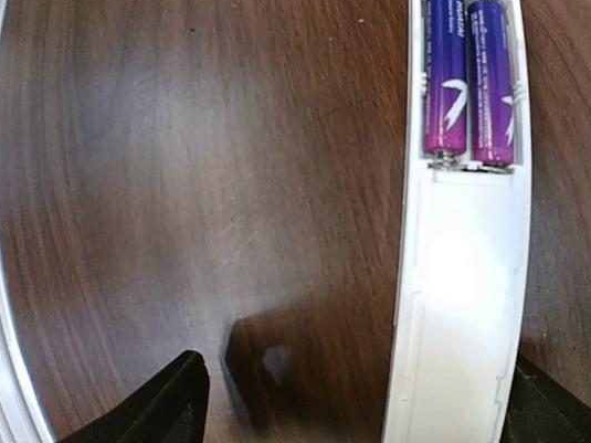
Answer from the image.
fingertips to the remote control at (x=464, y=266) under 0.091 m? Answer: Yes.
